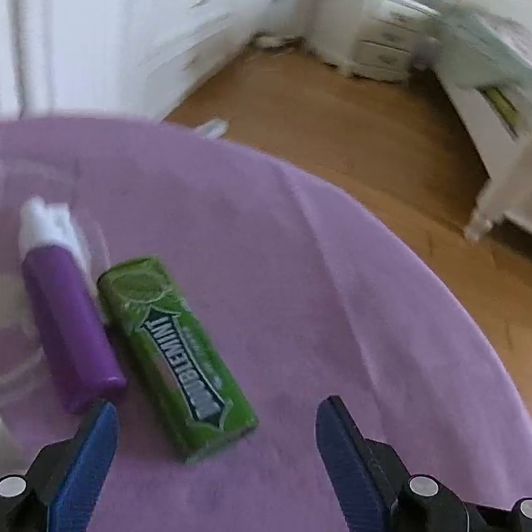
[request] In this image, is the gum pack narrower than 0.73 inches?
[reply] No.
